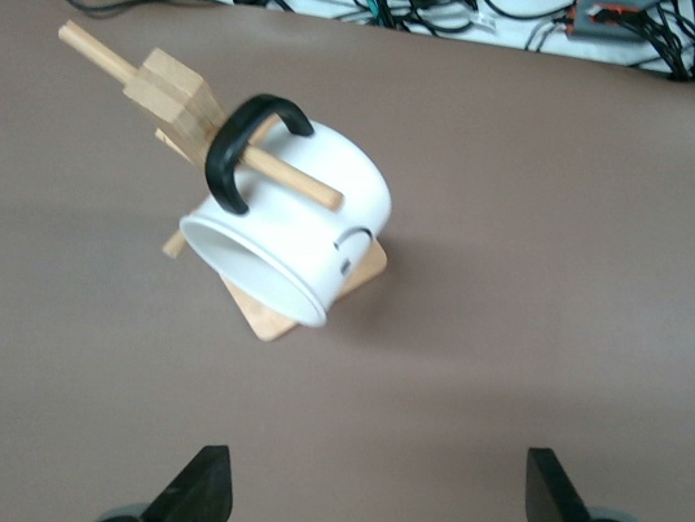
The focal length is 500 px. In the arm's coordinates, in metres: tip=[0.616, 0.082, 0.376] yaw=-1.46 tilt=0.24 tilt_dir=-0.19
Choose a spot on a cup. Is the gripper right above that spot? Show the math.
Cup: pixel (290, 250)
Spot straight below the gripper: (377, 393)
Gap right in the image ≈ -0.044 m
Gap up in the image ≈ 0.092 m
Image right, in the arm's axes = (cos(yaw), sin(yaw)) = (cos(-1.46), sin(-1.46)) = (0.111, -0.994)
Image up, in the arm's axes = (-sin(yaw), cos(yaw)) = (0.994, 0.111)
Move = gap right · image right + gap up · image up = -0.044 · (0.111, -0.994) + 0.092 · (0.994, 0.111) = (0.087, 0.054) m
New position = tip + move = (0.616, 0.082) + (0.087, 0.054) = (0.703, 0.136) m
Distance to move = √(0.087² + 0.054²) = 0.102 m
Lined up (within 0.02 m)? 0.102 ≥ 0.02, so no
